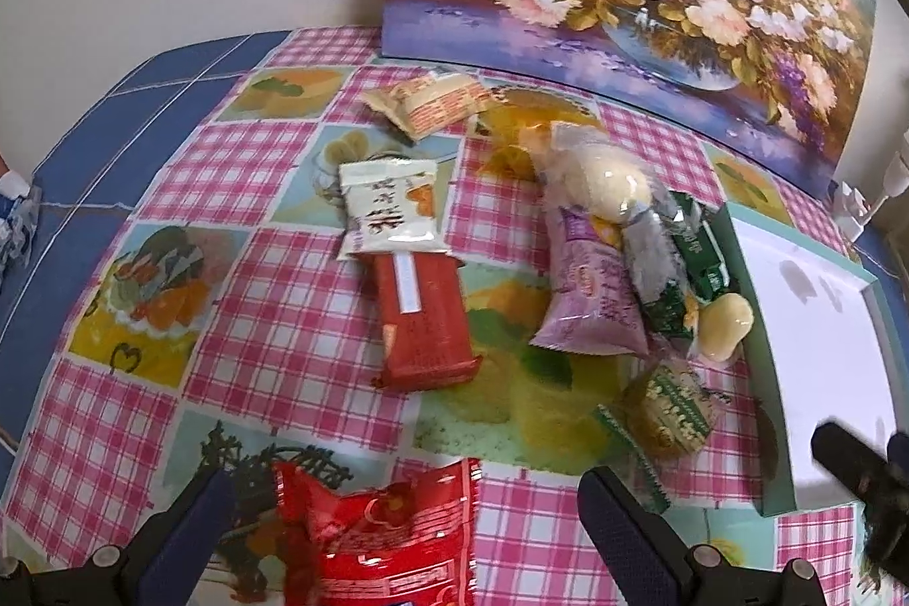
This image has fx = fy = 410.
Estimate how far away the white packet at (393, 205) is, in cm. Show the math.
Physical size ≈ 5.6 cm
Edge pixels: (346, 207), (439, 205)
Size in the image = √((439 − 346)² + (207 − 205)²) = 93 px
Depth = focal length × physical size ÷ size in the image = 410 × 5.6 ÷ 93 = 24.7 cm
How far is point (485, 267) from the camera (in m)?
0.231
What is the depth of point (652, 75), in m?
0.289
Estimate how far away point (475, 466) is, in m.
0.156
